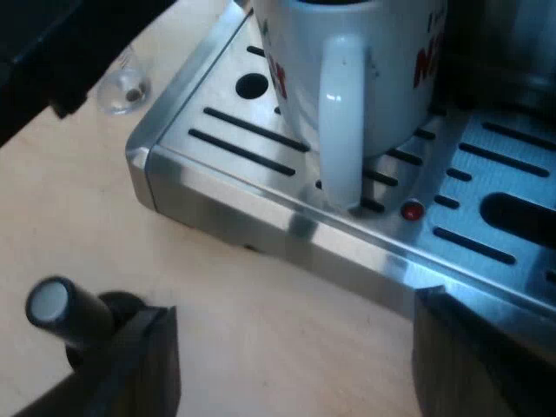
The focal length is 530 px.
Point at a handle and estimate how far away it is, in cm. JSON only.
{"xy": [342, 69], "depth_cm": 18.8}
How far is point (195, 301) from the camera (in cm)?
30.4
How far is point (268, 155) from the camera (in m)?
0.274
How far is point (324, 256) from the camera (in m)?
0.264
